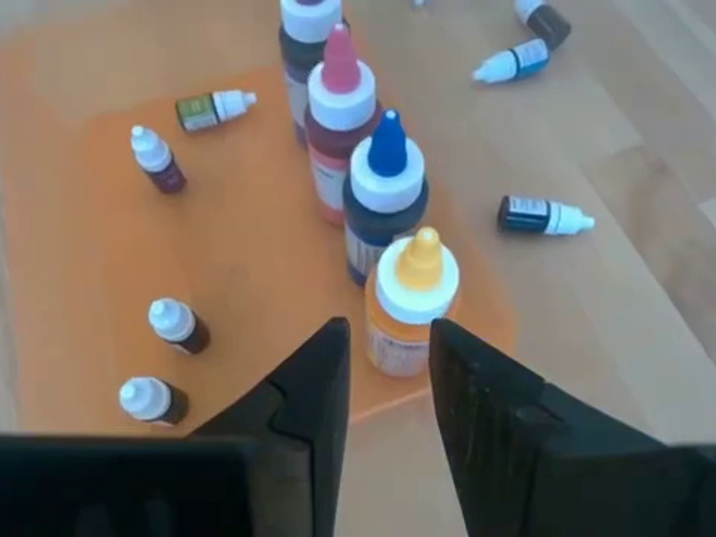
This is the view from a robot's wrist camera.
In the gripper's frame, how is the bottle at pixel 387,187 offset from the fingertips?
right 0.4 centimeters, up 2.1 centimeters, forward 7.8 centimeters
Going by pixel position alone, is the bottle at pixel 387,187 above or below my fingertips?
above
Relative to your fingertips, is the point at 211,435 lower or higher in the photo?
lower
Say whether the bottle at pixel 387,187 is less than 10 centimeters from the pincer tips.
yes
